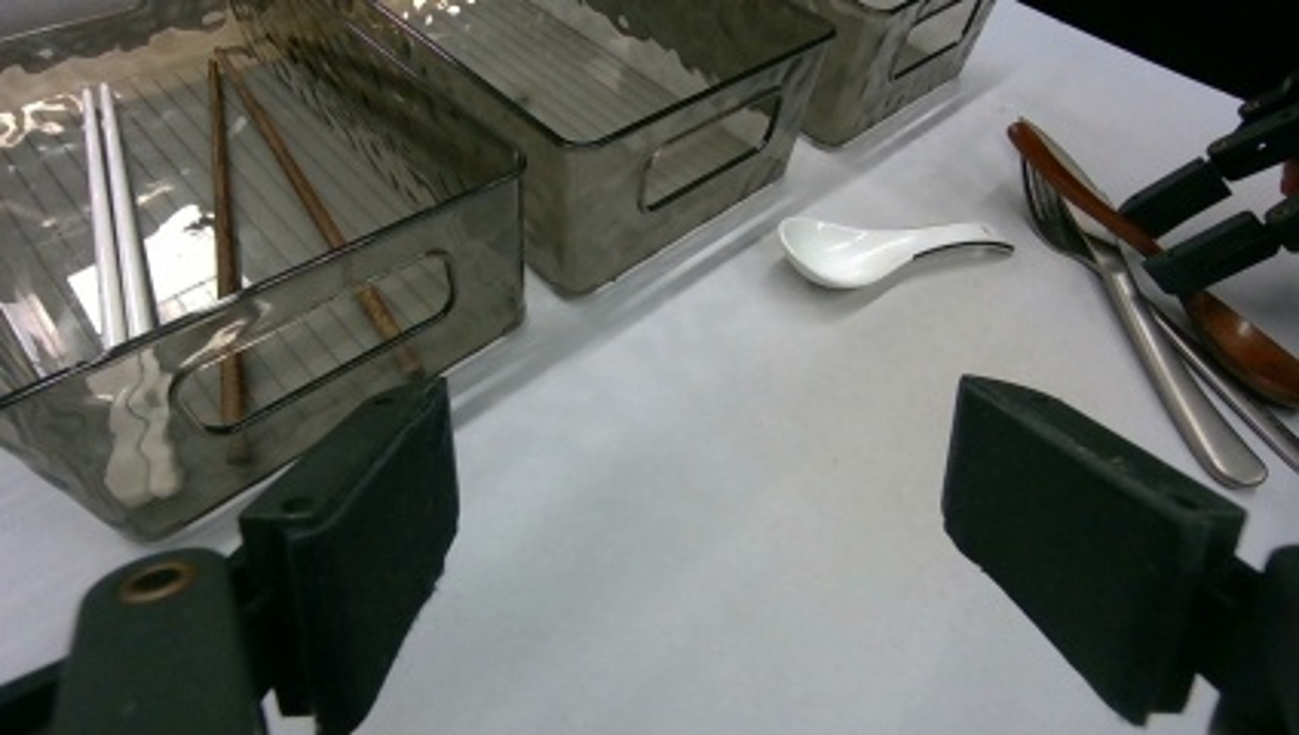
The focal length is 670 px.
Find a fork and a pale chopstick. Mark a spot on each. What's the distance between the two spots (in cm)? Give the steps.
Fork: at (1214, 442), depth ≈ 26.5 cm
Pale chopstick: at (102, 209), depth ≈ 27.2 cm
Difference in the image plane ≈ 46.3 cm
Depth difference = 27.2 - 26.5 = 0.7 cm
Distance = √(difference in the image plane² + depth difference²) = √(46.3² + 0.7²) = 46.3 cm
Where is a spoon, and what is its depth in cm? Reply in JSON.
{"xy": [840, 255], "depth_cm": 30.2}
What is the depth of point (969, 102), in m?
0.415
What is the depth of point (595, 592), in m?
0.209
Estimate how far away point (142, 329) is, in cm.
24.0
